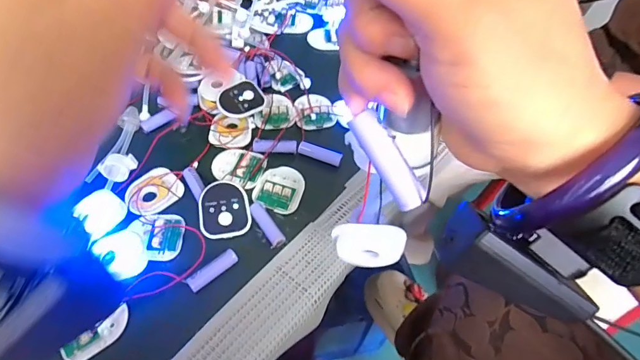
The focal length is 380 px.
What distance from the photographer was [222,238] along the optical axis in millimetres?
368

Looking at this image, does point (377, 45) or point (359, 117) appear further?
point (359, 117)

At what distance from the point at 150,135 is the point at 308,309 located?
0.278 metres

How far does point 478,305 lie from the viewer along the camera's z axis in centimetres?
26.6

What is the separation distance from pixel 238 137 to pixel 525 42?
36.4 centimetres

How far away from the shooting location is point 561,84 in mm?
127

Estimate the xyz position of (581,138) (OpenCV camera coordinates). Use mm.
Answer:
(84, -13, 135)

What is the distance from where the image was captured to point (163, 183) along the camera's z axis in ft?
1.304

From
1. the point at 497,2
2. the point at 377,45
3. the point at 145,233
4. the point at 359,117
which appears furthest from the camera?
the point at 145,233

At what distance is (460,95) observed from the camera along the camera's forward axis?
130 millimetres

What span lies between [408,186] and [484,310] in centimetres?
13.6

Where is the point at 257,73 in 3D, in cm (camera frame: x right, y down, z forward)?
(-8.6, -14.0, 50.4)

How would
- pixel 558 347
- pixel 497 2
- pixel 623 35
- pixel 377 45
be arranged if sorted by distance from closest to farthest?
pixel 497 2 → pixel 377 45 → pixel 558 347 → pixel 623 35

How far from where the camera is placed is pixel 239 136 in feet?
1.466

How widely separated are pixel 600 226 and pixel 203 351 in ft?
0.917

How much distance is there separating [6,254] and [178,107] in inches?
14.70

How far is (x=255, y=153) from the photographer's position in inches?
16.94

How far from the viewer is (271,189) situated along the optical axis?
39.9 centimetres

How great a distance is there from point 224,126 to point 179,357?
260mm

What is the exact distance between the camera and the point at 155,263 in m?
0.344

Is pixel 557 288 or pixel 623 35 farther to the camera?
pixel 623 35

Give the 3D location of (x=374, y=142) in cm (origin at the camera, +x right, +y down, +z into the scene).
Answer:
(2.3, -1.7, 17.6)

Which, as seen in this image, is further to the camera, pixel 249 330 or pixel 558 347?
pixel 249 330
